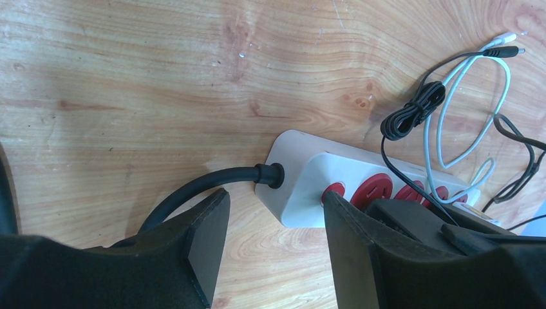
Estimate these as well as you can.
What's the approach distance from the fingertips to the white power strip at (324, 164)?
0.5 centimeters
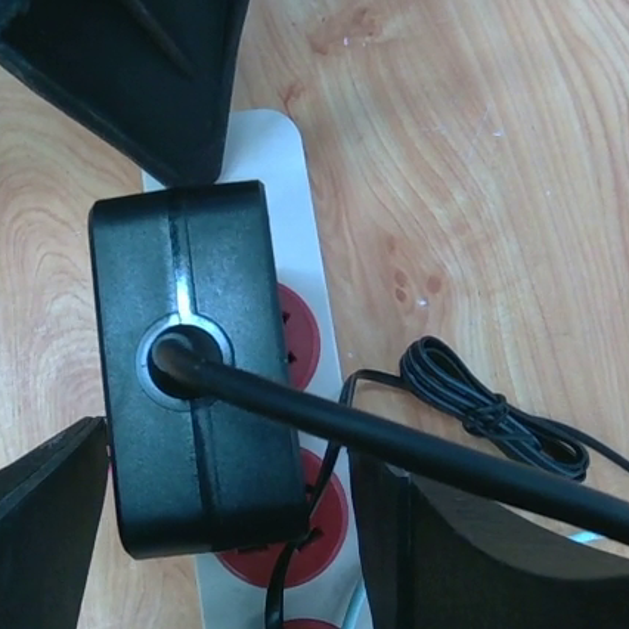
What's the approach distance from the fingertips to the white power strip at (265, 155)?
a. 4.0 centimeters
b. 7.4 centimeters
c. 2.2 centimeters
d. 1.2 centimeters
b. 7.4 centimeters
